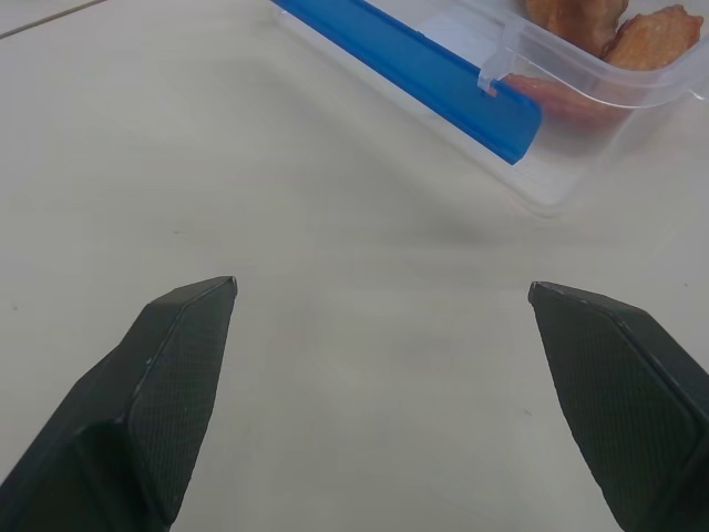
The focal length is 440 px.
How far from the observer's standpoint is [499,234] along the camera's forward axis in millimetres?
162

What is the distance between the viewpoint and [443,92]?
168mm

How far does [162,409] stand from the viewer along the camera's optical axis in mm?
64

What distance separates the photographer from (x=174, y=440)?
2.64 inches

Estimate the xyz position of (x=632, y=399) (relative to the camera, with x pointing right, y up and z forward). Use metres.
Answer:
(0.043, -0.020, 0.067)

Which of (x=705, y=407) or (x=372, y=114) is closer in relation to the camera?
(x=705, y=407)

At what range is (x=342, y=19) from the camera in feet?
0.635

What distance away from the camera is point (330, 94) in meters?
0.205

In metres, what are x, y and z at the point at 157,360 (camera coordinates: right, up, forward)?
(-0.028, -0.014, 0.063)

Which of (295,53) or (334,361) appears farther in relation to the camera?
(295,53)

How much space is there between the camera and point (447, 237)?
162 mm

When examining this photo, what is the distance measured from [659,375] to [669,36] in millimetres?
186

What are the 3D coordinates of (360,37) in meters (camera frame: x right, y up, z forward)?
(0.003, 0.100, 0.189)

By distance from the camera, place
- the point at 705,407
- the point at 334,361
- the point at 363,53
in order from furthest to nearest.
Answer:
the point at 363,53, the point at 334,361, the point at 705,407

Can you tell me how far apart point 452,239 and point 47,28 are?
0.275m

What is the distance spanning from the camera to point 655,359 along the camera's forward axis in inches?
2.50

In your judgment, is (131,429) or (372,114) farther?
(372,114)

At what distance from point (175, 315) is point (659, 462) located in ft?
0.249

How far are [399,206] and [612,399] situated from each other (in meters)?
0.113

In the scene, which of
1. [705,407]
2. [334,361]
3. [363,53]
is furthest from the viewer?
[363,53]

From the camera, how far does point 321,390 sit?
12.3cm
